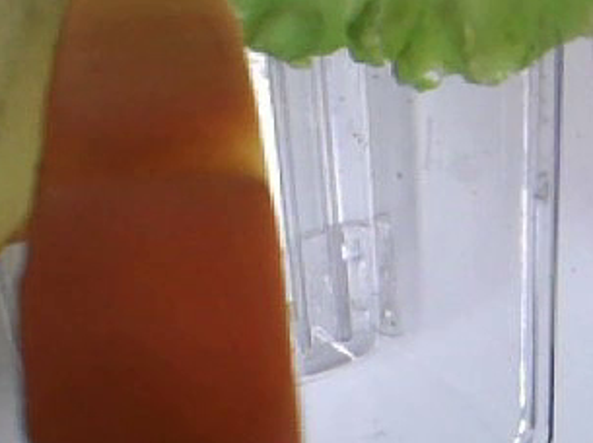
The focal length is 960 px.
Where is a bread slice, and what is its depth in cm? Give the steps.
Location: (168, 375)
Edge pixels: (24, 378), (292, 361)
Size in pixels = √((292 - 24)² + (378 - 361)²) = 269 px
Real size ≈ 1.8 cm
Distance from the camera = focal length × real size / size in pixels = 960 × 1.8 / 269 = 6.4 cm
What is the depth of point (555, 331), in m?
0.262
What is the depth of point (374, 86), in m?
0.208
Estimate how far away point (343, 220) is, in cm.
21.8
